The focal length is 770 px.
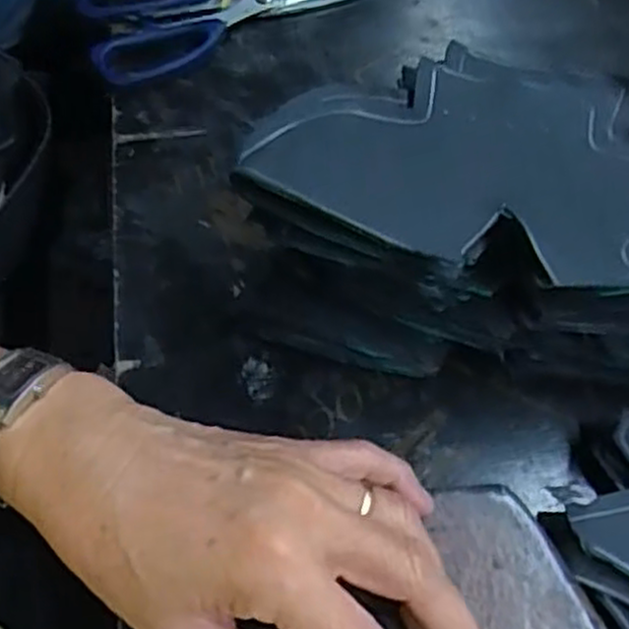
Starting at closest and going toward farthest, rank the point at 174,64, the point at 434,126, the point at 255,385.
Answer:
the point at 434,126, the point at 255,385, the point at 174,64

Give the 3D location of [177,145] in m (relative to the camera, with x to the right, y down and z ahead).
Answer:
(-0.076, -0.094, 0.415)

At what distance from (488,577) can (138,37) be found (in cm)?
34.1

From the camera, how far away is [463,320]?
314mm

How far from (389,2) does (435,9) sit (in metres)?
0.029

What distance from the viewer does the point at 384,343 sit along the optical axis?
0.337 meters

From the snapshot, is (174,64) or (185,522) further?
(174,64)

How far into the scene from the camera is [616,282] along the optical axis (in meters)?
0.256

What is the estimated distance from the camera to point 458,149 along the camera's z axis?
11.29 inches

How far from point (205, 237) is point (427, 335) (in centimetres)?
12.5

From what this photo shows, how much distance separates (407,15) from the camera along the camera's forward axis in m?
0.451

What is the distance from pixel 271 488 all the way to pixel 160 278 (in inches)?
6.12

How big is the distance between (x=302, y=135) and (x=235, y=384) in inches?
5.12

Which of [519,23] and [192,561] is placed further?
[519,23]

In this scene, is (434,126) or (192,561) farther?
(434,126)

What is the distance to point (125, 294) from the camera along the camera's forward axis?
0.368 metres

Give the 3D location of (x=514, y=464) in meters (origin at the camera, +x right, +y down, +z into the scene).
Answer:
(0.085, 0.064, 0.340)

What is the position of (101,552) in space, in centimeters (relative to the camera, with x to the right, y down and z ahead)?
(-6.7, 7.4, 23.9)

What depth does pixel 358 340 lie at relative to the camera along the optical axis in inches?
13.28

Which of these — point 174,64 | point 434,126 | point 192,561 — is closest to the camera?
point 192,561

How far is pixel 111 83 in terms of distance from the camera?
16.69 inches

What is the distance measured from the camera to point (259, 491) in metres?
0.246

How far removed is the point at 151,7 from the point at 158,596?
353 mm
